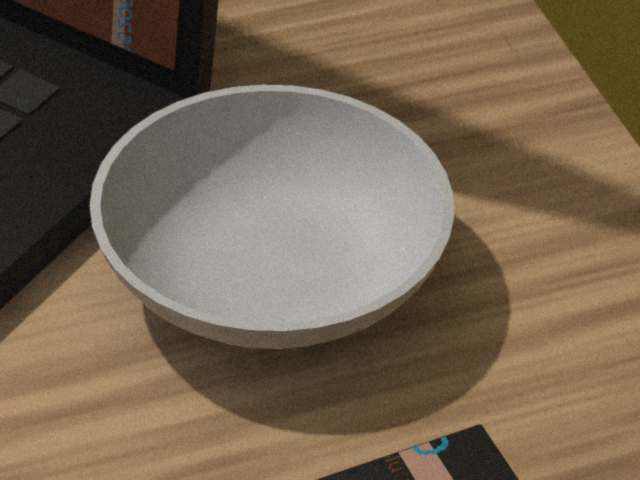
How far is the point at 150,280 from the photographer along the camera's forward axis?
1.856ft

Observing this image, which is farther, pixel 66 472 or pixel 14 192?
pixel 14 192

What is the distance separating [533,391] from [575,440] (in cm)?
2.1

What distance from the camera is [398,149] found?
1.938 ft

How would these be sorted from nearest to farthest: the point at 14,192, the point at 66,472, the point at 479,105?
1. the point at 66,472
2. the point at 14,192
3. the point at 479,105

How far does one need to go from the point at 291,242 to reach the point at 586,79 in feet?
0.43

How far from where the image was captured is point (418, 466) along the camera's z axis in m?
0.49

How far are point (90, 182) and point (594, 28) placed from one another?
175 millimetres

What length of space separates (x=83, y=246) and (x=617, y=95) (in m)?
0.18

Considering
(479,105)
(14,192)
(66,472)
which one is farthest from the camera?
(479,105)

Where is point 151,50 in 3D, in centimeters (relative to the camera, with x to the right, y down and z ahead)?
(-5.3, -6.0, 62.0)

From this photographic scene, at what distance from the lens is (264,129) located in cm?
60.5

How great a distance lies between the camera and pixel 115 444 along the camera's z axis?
1.751 ft

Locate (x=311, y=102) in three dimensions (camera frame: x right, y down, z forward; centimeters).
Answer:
(-0.3, -4.2, 60.1)

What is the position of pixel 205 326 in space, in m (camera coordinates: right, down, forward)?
(-0.031, 0.023, 0.531)

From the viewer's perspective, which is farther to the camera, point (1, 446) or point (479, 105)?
point (479, 105)

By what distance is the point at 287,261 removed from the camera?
58.1cm

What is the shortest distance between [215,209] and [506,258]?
90 millimetres

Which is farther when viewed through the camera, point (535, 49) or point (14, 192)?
point (535, 49)

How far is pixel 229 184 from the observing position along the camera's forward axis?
1.974 feet

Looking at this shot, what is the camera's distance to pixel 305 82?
64.9cm

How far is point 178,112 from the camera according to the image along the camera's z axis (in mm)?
594

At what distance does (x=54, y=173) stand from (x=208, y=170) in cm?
4.7
